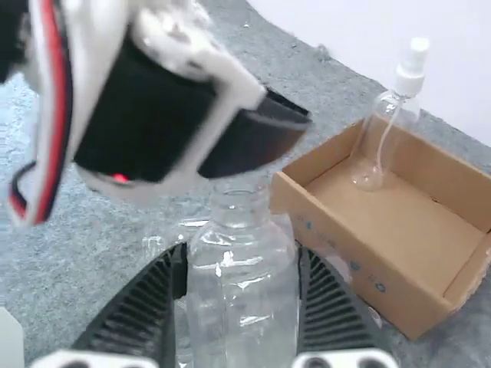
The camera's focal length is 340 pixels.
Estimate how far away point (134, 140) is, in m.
0.081
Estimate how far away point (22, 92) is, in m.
0.418
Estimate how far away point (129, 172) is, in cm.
8.5
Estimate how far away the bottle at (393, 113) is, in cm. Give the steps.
True size: about 14.3 cm
Edge pixels: (355, 185), (426, 54)
Size in pixels = sqrt((426 - 355)^2 + (185 - 54)^2) = 149 px
Distance = focal length * true size / size in pixels = 340 * 14.3 / 149 = 32.6 cm
